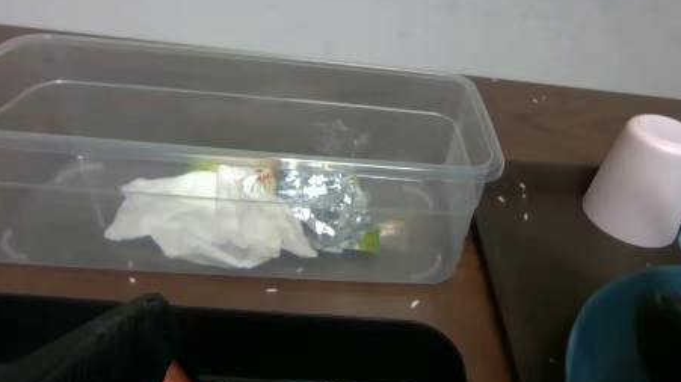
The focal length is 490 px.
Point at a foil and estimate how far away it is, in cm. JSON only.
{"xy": [325, 197], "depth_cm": 26.9}
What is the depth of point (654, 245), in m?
0.377
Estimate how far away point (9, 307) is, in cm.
22.2
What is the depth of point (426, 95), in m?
0.365
